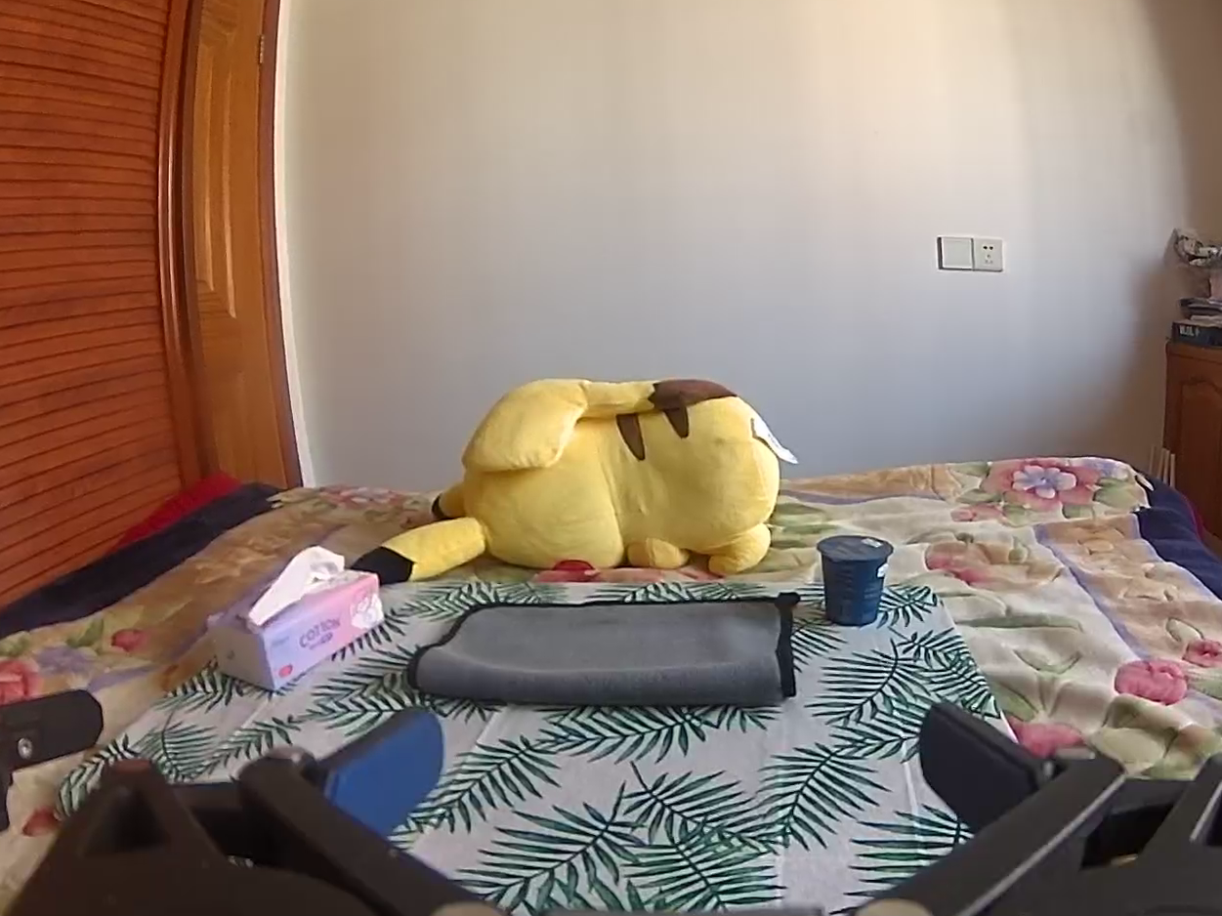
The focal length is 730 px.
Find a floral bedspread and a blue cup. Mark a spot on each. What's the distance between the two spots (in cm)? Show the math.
Floral bedspread: at (1096, 642), depth ~ 58.1 cm
Blue cup: at (852, 558), depth ~ 60.2 cm
Offset in the image plane ~ 24.6 cm
Depth offset = 60.2 - 58.1 = 2.1 cm
Total distance = sqrt(offset in the image plane**2 + depth offset**2) = sqrt(24.6**2 + 2.1**2) = 24.7 cm
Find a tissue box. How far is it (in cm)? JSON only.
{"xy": [266, 655], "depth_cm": 51.1}
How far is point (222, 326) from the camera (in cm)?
157.0
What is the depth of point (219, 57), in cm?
133.2
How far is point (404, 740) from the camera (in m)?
0.111
